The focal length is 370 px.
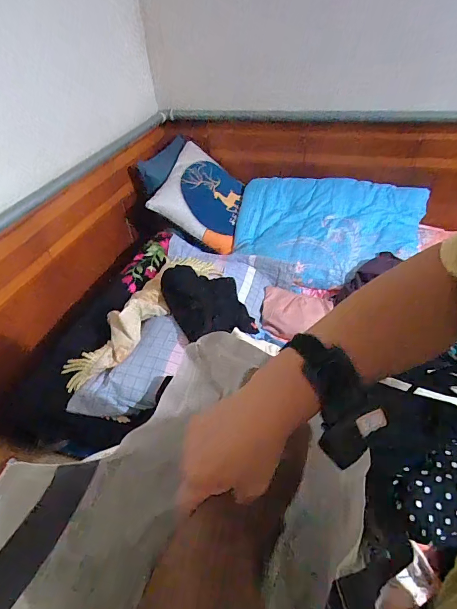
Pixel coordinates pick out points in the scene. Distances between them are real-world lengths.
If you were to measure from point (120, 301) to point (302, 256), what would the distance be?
575mm

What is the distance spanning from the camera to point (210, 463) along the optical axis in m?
0.286

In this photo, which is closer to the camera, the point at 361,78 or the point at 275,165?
the point at 361,78

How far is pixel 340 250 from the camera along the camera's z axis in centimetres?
117.2

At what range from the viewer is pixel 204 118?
4.143ft

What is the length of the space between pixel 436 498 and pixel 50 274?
3.459 ft

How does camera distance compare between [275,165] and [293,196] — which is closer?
[293,196]

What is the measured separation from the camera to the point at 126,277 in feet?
3.625

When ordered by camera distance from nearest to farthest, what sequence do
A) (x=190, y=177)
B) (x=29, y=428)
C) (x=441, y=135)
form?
(x=29, y=428), (x=441, y=135), (x=190, y=177)

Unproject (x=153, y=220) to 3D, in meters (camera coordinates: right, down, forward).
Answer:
(-0.262, -0.293, 1.286)

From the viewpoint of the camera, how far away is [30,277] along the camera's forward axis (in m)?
1.002

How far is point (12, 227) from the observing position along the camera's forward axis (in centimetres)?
94.1

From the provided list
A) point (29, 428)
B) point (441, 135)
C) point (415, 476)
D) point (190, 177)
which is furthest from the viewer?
point (190, 177)

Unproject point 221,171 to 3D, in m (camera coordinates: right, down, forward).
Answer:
(-0.027, -0.501, 1.396)

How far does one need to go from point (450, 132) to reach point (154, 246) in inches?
37.45

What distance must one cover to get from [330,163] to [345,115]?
0.732 ft

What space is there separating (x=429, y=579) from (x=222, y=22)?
1.197 metres

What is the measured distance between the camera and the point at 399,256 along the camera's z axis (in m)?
1.151

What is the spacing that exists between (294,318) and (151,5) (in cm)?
86.3

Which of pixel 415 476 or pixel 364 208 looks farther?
pixel 364 208

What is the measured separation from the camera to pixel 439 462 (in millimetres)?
661

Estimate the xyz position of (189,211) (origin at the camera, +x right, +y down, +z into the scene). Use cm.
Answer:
(-13.4, -32.5, 129.3)

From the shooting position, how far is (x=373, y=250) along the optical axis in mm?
1176
